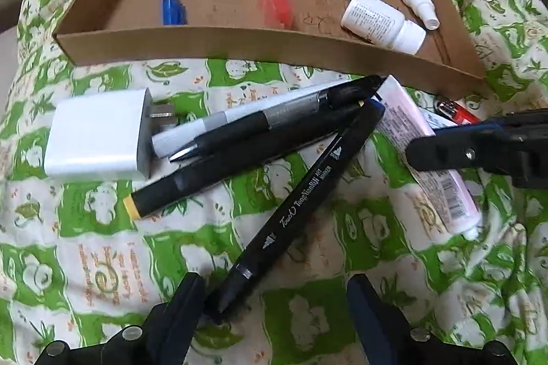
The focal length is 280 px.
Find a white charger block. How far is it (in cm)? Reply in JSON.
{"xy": [100, 135], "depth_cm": 11.5}
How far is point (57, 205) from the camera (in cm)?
11.8
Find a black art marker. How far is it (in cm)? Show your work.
Location: (275, 236)
Endpoints: (284, 201), (307, 220)
Size in the image = √((307 - 284)² + (220 - 201)²) = 30 px
Real size ≈ 1.4 cm
Distance = focal length × real size / size in the image = 280 × 1.4 / 30 = 13.1 cm
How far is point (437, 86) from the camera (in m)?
0.171
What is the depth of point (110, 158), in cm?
11.5
